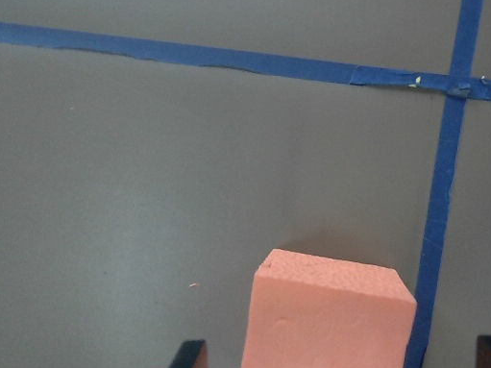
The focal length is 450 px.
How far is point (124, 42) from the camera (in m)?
0.22
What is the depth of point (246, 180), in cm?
21.6
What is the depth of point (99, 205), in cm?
21.9
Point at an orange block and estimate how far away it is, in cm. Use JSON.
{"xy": [330, 321], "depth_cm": 15.4}
